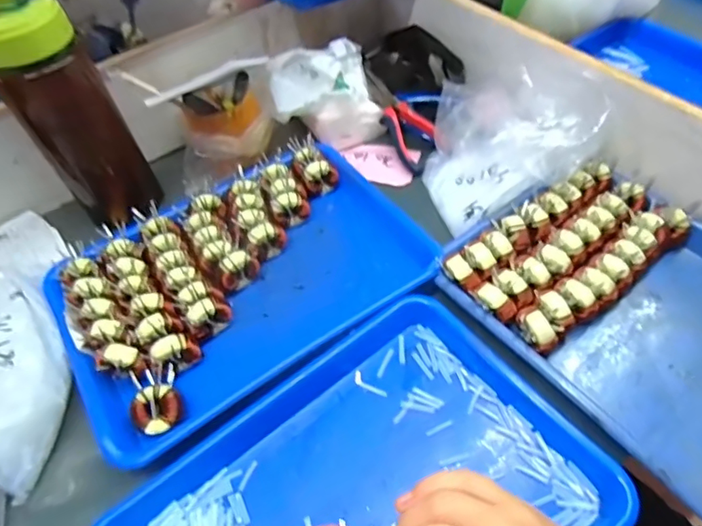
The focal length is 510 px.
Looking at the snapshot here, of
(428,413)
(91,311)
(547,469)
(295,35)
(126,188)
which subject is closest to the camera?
(547,469)

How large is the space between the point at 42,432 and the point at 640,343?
1.682 ft

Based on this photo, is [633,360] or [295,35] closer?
[633,360]

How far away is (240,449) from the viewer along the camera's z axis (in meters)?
0.43

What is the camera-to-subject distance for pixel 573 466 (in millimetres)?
378

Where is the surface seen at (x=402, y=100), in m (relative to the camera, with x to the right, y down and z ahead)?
(0.066, -0.203, 0.637)

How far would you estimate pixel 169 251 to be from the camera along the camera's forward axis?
0.51 m

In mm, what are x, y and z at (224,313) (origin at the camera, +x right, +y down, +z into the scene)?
(-116, 47, 484)

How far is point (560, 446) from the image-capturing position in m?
0.39

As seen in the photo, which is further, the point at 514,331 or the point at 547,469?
the point at 514,331

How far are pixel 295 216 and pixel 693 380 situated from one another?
0.41 meters

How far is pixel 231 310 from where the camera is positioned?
509 millimetres

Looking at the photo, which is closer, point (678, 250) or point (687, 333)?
point (687, 333)

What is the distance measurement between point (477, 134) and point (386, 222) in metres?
0.14

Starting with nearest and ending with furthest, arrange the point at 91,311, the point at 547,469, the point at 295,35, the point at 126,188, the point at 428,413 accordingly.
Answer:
the point at 547,469 < the point at 428,413 < the point at 91,311 < the point at 126,188 < the point at 295,35

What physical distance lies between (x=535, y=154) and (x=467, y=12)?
23.0 cm

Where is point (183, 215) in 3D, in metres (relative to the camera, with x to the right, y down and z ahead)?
(-0.172, -0.049, 0.549)

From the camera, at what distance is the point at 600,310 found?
44.8 cm

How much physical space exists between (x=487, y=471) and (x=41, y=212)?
55.8cm

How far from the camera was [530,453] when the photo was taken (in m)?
0.39

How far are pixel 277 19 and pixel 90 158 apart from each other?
0.28 metres

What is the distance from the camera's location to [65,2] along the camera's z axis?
70.6cm

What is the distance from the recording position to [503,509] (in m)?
0.24
